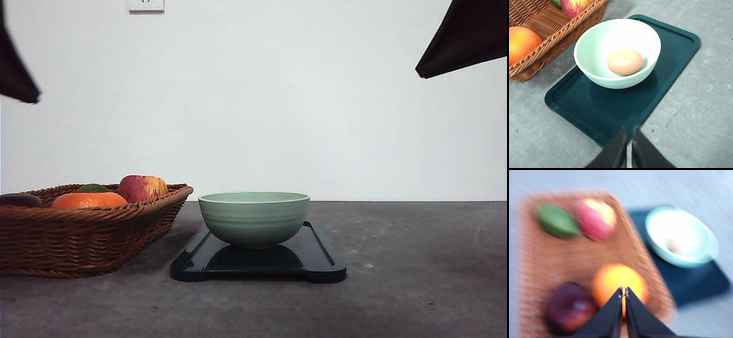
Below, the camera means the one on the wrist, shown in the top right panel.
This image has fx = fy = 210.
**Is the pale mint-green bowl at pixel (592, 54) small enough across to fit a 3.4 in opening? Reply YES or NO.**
NO

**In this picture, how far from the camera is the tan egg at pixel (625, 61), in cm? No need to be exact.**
about 33 cm

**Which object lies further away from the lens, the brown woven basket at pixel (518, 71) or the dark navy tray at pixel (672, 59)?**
the dark navy tray

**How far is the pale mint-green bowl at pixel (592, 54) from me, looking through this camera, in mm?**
about 357 mm

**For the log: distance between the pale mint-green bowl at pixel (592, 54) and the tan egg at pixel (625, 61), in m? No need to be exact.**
about 0.06 m

